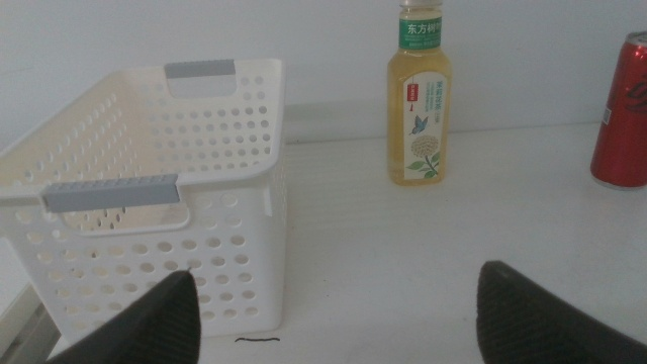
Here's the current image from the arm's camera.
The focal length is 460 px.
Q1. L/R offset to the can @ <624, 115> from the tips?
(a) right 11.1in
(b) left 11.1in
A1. a

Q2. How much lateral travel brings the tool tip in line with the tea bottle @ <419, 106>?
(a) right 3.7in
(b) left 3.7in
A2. a

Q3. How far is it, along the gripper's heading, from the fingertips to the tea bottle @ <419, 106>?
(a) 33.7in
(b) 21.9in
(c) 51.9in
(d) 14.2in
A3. d

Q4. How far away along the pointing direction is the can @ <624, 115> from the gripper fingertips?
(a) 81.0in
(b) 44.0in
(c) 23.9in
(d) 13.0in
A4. d

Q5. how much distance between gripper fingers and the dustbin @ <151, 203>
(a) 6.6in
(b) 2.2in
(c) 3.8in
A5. a

